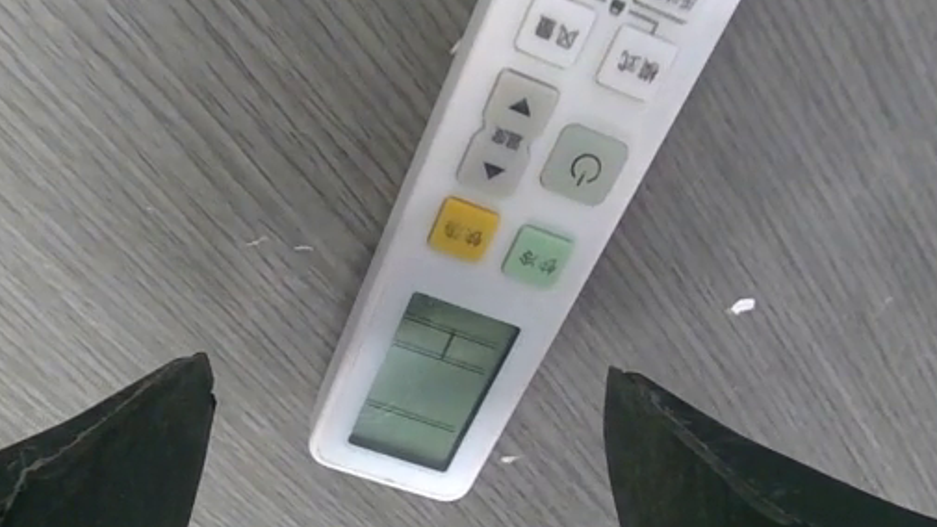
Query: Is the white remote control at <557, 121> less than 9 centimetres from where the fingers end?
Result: yes
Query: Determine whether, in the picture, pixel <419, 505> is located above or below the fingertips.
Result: below
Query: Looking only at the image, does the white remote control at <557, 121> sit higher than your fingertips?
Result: yes
